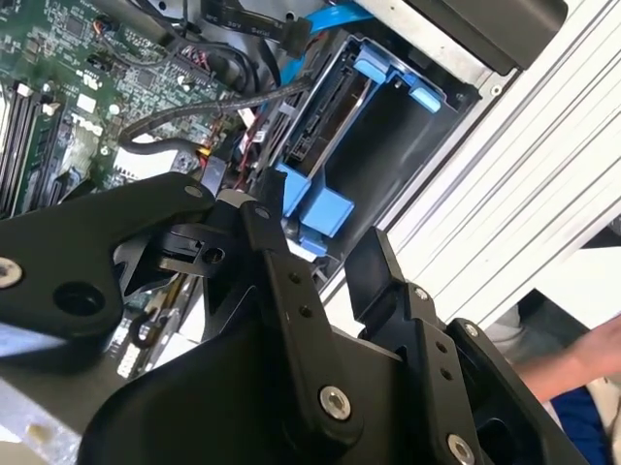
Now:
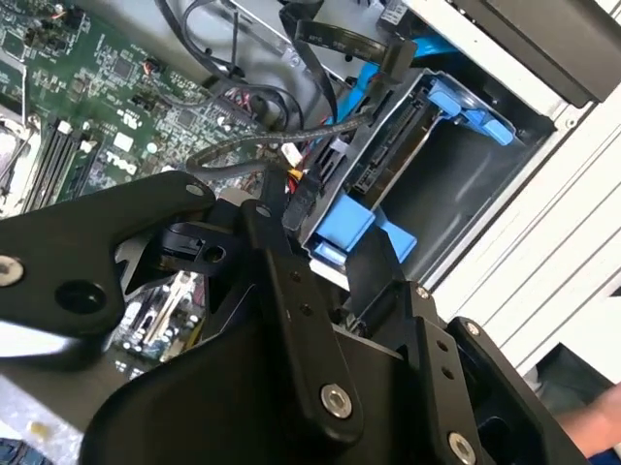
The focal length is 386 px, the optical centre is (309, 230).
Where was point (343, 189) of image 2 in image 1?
[283, 155]
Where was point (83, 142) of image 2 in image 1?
[45, 105]
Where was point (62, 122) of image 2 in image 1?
[21, 84]
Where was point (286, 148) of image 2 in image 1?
[243, 111]
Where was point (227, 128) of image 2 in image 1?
[186, 88]
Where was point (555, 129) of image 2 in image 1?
[480, 97]
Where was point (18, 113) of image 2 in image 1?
out of view
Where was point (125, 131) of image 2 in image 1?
[87, 92]
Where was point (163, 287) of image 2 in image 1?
hidden
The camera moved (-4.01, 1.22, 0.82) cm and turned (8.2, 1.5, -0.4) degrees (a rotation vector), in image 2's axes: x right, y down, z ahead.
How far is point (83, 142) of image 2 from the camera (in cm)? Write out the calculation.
In image 1: (45, 105)
Lens distortion: small
Without the rotation = (45, 105) rotated by (-8.2, -1.5, 0.4) degrees = (40, 160)
Shift in x = 40 − 83 = -43 px
Pixels from centre = 40 − 309 = -269 px
Depth = (focal length × move right − pixels from centre × move ahead) / shift = (386 × (-4.01) − (-269) × 0.82) / (-43) = (-1547.86 − (-220.58)) / (-43) = -1327.28 / (-43) = 30.9 cm
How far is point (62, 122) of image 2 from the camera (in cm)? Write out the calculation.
In image 1: (21, 84)
Lens distortion: small
Without the rotation = (21, 84) rotated by (-8.2, -1.5, 0.4) degrees = (19, 140)
Shift in x = 19 − 62 = -43 px
Pixels from centre = 19 − 309 = -290 px
Depth = (focal length × move right − pixels from centre × move ahead) / shift = (386 × (-4.01) − (-290) × 0.82) / (-43) = (-1547.86 − (-237.8)) / (-43) = -1310.06 / (-43) = 30.5 cm
